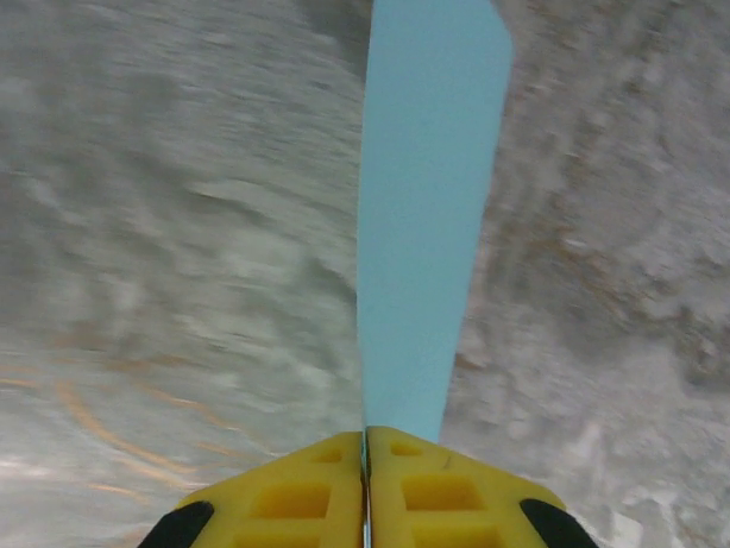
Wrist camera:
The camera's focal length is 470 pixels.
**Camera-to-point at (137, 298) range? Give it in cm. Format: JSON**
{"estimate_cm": 12.2}

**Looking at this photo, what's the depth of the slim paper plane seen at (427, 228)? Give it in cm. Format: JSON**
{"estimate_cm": 15.8}

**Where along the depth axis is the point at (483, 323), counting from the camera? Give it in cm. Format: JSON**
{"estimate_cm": 17.3}

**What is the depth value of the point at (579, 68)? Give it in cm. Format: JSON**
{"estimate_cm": 17.5}

